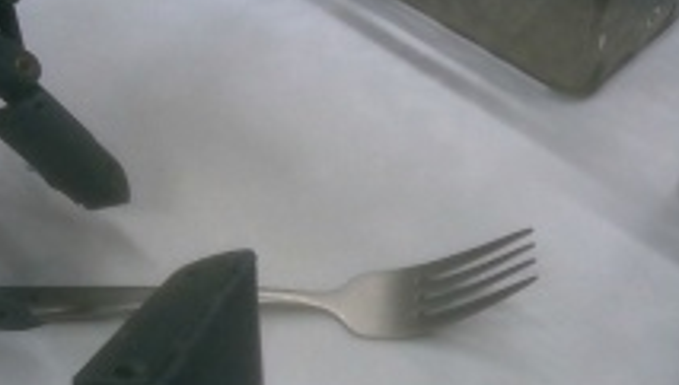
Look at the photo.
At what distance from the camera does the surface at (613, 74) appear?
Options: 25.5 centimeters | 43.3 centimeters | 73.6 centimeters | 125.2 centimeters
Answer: 25.5 centimeters
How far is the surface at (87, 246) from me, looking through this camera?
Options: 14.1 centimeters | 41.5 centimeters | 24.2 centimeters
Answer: 24.2 centimeters
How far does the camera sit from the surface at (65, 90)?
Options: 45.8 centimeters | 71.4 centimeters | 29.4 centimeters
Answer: 29.4 centimeters
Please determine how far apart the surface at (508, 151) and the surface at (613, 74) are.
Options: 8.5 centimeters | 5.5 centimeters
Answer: 5.5 centimeters
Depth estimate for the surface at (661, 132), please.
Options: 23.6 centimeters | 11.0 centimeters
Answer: 23.6 centimeters
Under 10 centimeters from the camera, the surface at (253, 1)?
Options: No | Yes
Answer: No
